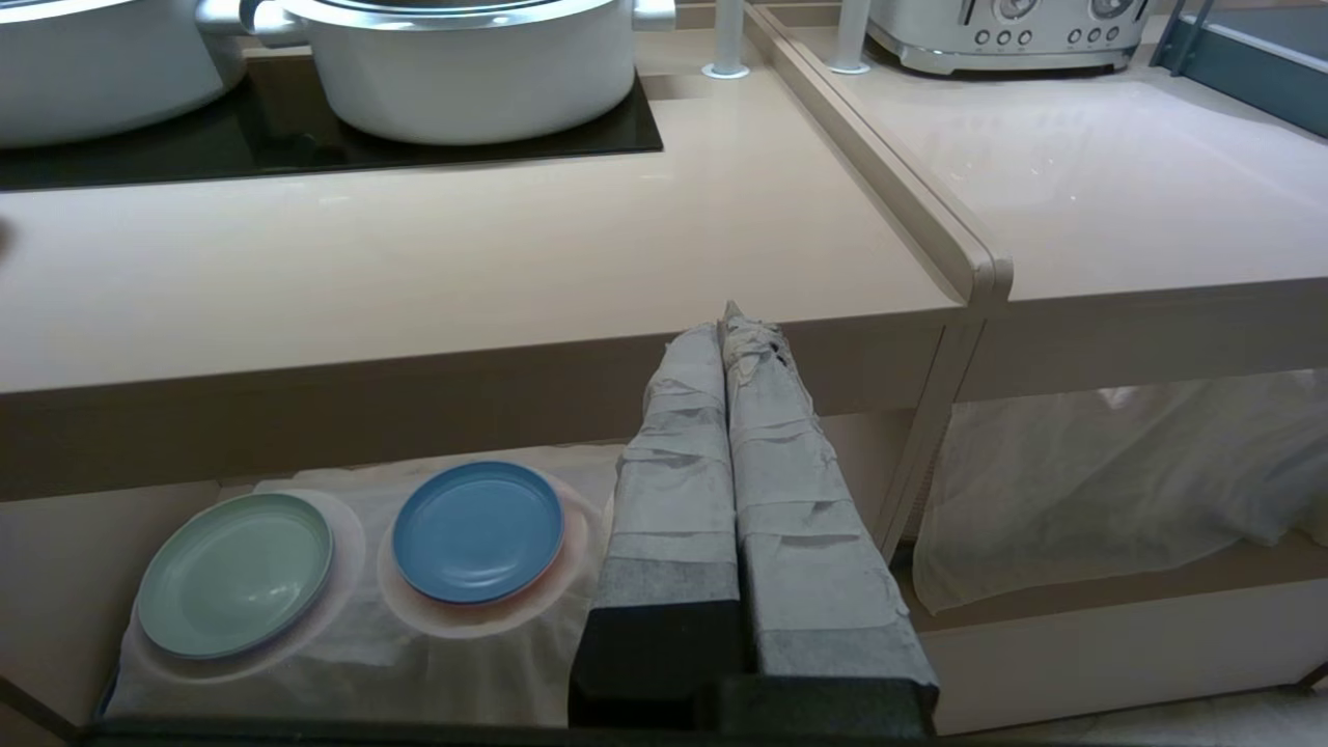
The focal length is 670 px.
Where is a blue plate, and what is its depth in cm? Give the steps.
Location: (477, 535)
Edge pixels: (397, 560), (559, 506)
Apparent span = √((559 − 397)² + (560 − 506)²) = 171 px
True span ≈ 18.7 cm
Depth = focal length × true span / apparent span = 670 × 18.7 / 171 = 73.3 cm
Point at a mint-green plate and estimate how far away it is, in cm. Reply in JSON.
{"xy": [237, 572], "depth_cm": 73.9}
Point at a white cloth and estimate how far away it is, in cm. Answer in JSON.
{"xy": [1100, 483], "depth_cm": 77.4}
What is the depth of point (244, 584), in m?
0.730
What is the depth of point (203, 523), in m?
0.764
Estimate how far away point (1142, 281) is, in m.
0.452
